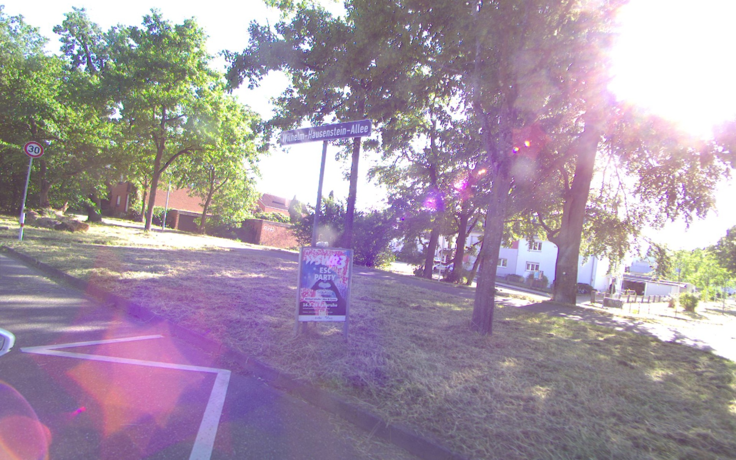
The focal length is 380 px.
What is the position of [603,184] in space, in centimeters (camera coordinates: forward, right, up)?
(1855, 1146, 264)

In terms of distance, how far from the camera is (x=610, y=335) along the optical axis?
889cm

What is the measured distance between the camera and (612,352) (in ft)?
22.5

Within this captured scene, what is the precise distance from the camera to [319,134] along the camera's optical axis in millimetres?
4590

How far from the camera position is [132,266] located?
8.99m

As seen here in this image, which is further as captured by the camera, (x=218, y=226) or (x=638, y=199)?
(x=218, y=226)

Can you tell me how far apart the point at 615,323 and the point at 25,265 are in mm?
15613

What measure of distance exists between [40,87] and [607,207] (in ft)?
93.5

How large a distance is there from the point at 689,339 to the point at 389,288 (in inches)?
328

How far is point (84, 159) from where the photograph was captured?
21.5 metres

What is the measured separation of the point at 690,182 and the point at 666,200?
2889 millimetres

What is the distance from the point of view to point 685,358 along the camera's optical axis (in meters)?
7.06

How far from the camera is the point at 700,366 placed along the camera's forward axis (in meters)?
6.49

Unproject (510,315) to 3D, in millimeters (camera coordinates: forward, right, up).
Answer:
(9658, 3585, -1854)

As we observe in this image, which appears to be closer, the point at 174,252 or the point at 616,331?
the point at 616,331

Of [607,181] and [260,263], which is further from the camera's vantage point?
[607,181]

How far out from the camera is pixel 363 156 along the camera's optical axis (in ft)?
38.0

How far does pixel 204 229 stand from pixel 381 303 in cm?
2609

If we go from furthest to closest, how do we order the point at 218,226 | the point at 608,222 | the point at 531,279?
the point at 531,279 > the point at 218,226 > the point at 608,222

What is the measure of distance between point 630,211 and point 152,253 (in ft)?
66.9

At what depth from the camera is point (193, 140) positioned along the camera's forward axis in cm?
1781

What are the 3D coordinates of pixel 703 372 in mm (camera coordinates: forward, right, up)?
(6270, 5528, -2100)

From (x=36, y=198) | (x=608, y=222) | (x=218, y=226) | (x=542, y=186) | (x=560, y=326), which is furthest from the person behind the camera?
(x=218, y=226)
